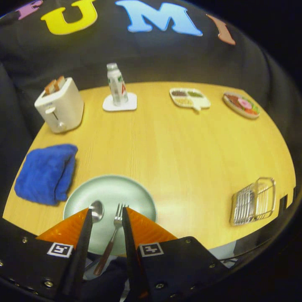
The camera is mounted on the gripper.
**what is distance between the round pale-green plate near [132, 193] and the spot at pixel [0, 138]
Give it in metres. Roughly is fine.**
0.85 m

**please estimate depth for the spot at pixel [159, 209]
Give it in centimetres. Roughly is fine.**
25 cm

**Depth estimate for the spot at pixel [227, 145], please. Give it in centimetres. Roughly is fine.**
39 cm

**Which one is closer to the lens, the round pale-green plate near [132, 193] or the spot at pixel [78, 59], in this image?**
the round pale-green plate near [132, 193]

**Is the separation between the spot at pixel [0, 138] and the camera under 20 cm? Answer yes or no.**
no

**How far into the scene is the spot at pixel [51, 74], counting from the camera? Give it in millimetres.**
490 mm

